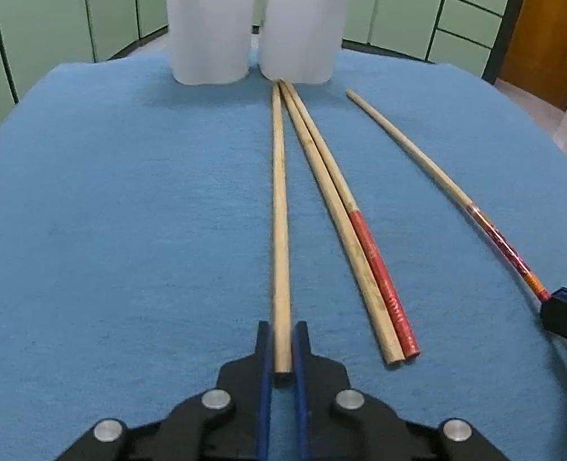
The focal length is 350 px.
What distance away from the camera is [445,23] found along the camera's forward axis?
1.614 meters

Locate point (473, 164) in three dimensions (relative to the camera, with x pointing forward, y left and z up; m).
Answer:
(0.231, -0.143, 0.051)

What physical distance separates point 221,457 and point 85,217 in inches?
5.98

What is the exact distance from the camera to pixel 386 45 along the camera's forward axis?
184.9 cm

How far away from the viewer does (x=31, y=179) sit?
183 mm

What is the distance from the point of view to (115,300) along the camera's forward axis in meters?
0.135

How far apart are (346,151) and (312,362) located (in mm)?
157

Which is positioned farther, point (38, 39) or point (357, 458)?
point (38, 39)

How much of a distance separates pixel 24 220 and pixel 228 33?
196 mm

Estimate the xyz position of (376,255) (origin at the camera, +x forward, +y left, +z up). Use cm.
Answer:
(15.5, -4.2, -1.1)

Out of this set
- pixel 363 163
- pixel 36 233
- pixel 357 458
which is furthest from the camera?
pixel 363 163

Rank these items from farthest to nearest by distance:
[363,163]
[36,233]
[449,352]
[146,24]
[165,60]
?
1. [146,24]
2. [165,60]
3. [363,163]
4. [36,233]
5. [449,352]

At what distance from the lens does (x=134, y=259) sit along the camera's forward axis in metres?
0.150

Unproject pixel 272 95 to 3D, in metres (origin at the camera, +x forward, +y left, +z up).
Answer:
(0.261, 0.009, 0.107)

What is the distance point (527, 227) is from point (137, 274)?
234 mm

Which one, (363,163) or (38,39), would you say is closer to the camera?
(363,163)

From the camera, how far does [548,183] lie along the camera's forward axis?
0.234 meters

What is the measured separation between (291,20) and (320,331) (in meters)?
0.229

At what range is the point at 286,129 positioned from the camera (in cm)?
23.0

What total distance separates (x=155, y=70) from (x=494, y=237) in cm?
31.5

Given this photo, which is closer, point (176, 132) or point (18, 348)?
point (18, 348)

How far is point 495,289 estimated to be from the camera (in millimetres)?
154

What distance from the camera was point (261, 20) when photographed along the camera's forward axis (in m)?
0.245
